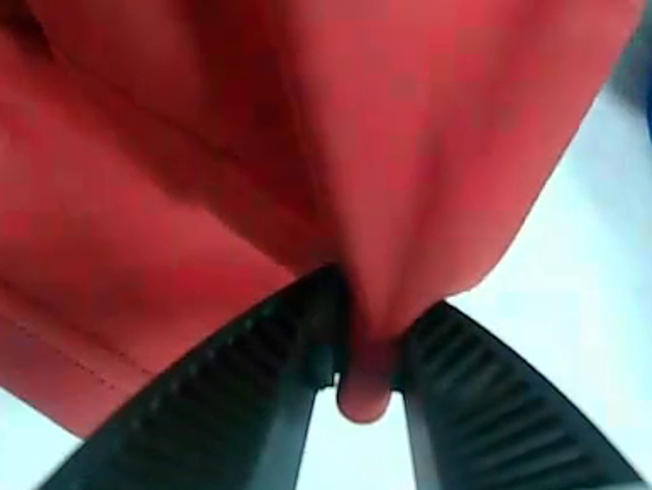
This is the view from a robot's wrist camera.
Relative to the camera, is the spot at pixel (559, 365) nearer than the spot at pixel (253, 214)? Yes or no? no
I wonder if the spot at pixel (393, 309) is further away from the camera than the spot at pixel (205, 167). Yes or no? no
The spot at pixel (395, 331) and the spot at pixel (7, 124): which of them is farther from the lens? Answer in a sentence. Of the spot at pixel (395, 331) and the spot at pixel (7, 124), the more distant from the viewpoint is the spot at pixel (7, 124).
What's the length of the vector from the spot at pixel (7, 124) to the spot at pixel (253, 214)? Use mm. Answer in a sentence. Between the spot at pixel (7, 124) and the spot at pixel (253, 214), the distance is 50 millimeters.
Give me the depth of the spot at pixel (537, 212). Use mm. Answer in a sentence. The spot at pixel (537, 212) appears at a camera distance of 193 millimeters.
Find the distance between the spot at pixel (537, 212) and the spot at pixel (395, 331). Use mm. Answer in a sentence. The estimated distance from the spot at pixel (395, 331) to the spot at pixel (537, 212) is 78 millimeters.
